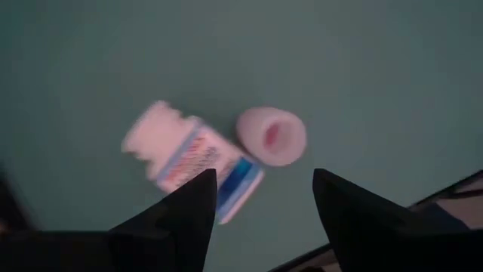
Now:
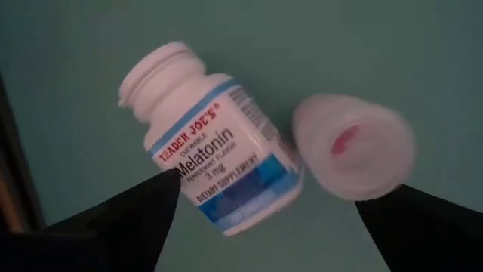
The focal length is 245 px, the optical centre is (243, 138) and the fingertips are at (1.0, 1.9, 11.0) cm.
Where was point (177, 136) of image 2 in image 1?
[178, 160]
